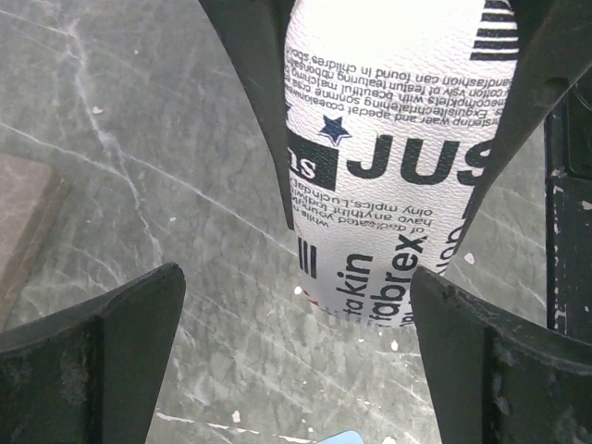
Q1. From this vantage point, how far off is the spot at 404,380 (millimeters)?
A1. 329

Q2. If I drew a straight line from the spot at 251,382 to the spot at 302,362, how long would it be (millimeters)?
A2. 45

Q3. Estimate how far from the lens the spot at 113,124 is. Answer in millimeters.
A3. 398

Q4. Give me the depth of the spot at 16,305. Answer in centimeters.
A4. 34.5

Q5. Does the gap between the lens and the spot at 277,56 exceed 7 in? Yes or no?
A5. No.

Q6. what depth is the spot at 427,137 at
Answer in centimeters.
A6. 10.6

